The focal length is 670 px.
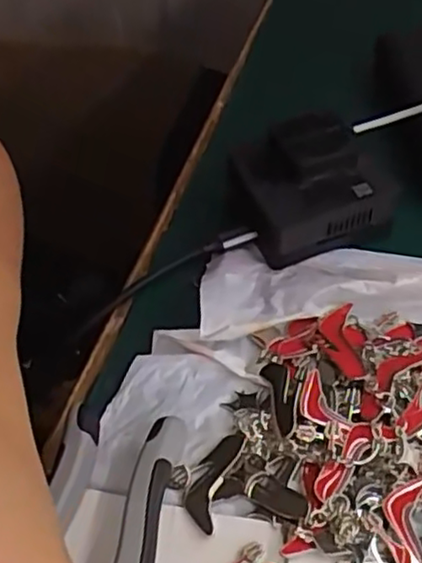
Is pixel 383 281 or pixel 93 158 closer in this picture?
pixel 383 281

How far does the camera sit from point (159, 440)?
282 mm

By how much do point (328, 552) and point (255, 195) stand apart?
189 mm

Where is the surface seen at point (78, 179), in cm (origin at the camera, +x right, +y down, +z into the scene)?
(-18.3, -14.0, 97.1)

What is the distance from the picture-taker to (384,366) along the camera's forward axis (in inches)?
12.41

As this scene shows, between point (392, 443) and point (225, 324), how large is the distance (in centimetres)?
9.7

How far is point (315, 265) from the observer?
0.372m

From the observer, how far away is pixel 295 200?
364 mm

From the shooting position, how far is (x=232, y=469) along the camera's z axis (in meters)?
0.290

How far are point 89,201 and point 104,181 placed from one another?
44 mm

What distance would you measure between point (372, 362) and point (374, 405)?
0.029m

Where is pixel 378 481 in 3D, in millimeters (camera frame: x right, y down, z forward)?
(72, 86, 277)

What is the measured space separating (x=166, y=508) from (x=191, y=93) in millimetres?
622

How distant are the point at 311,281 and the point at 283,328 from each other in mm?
30

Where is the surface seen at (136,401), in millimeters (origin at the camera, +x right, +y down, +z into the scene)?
(-35, 57, 315)

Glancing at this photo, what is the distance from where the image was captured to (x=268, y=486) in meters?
0.282

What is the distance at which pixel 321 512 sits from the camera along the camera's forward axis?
0.268 m

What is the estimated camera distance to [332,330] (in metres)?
0.332

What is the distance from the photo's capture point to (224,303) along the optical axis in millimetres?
335
